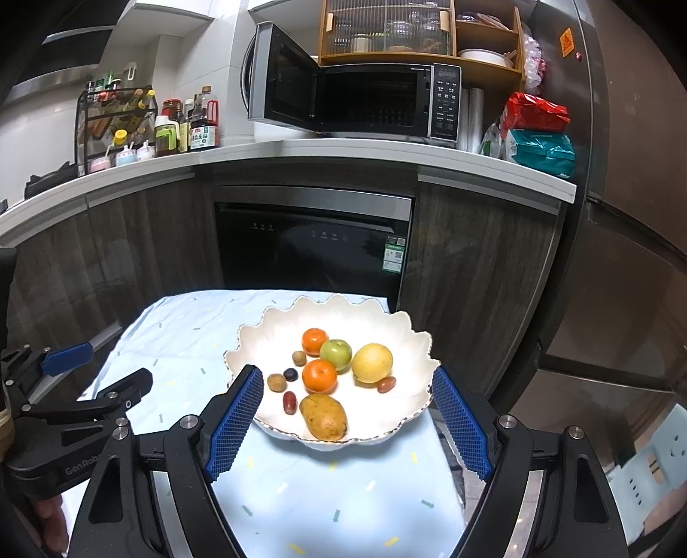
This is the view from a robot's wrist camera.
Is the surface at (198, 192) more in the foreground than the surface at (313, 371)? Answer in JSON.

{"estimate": false}

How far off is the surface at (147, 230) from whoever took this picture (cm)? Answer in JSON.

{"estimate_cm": 54.8}

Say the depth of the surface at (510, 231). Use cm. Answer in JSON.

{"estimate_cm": 45.8}

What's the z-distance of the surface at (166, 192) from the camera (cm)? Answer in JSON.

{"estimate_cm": 57.0}

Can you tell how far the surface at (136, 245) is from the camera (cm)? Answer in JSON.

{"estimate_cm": 52.7}

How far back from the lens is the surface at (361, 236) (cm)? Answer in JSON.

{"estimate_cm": 59.4}

